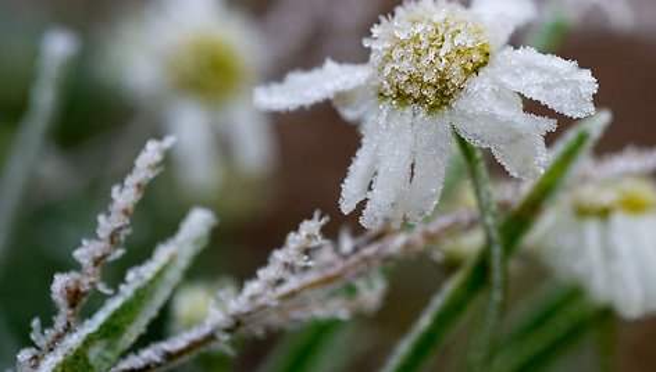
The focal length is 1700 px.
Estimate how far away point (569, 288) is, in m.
0.19
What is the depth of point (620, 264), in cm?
18.6
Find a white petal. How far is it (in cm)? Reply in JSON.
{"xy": [391, 168], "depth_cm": 13.9}
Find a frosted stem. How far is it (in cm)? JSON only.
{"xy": [96, 251], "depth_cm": 14.1}
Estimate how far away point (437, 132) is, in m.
0.14
